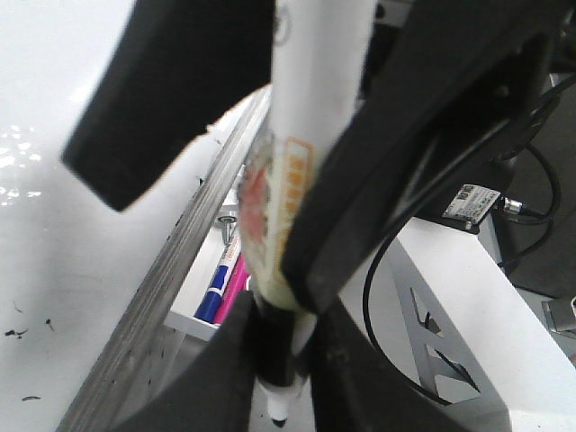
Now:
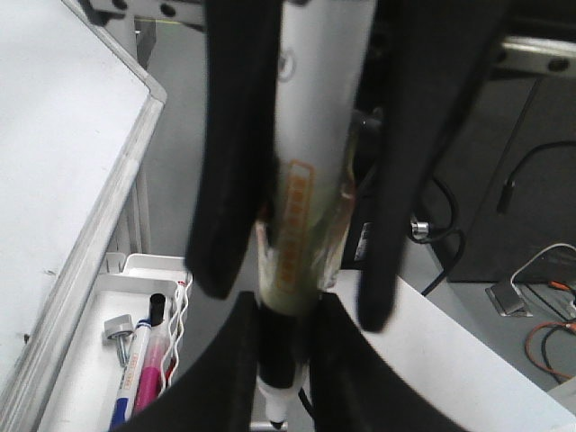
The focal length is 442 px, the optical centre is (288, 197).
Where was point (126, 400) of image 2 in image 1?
[226, 267]
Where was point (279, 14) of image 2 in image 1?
moved
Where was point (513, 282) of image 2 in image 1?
[573, 303]
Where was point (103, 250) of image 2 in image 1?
[253, 138]
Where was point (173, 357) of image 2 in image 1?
hidden
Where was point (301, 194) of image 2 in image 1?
moved
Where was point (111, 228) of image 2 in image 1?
[259, 123]
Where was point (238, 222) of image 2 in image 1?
moved
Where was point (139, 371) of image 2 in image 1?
[238, 251]
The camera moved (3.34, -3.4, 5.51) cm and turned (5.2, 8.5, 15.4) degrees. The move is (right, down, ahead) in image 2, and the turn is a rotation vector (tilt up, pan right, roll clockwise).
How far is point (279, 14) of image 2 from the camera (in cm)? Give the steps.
Same point in image 1: it moved, so can't triangulate
Estimated depth ≈ 7.9 cm
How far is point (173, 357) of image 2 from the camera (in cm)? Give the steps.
Same point in image 1: hidden, so can't triangulate
Estimated depth ≈ 43.1 cm
